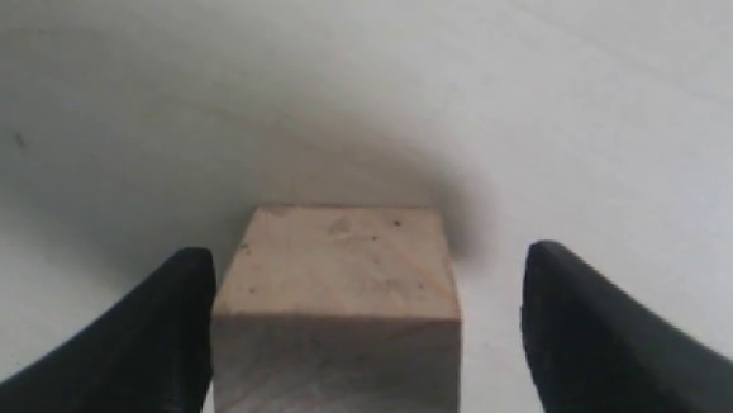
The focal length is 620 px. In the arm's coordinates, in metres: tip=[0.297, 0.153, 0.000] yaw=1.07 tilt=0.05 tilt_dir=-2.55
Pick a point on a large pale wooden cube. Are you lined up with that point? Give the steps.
Large pale wooden cube: at (337, 309)
Where the gripper would land: (370, 292)
Error right in the image ~ -0.005 m
Error up in the image ~ 0.012 m, ignoring height (the point only appears below the landing spot because of the viewpoint)
Image right, in the arm's axes = (cos(yaw), sin(yaw)) = (cos(1.07), sin(1.07)) = (0.480, 0.877)
Image up, in the arm's axes = (-sin(yaw), cos(yaw)) = (-0.877, 0.480)
Move = error right * image right + error up * image up = -0.005 * (0.480, 0.877) + 0.012 * (-0.877, 0.480) = (-0.013, 0.001) m
Target = tip + move = (0.297, 0.153) + (-0.013, 0.001) = (0.284, 0.154) m
Distance to move = sqrt((-0.013)**2 + 0.001**2) = 0.013 m
Lined up (within 0.02 m)? 0.013 < 0.02, so yes
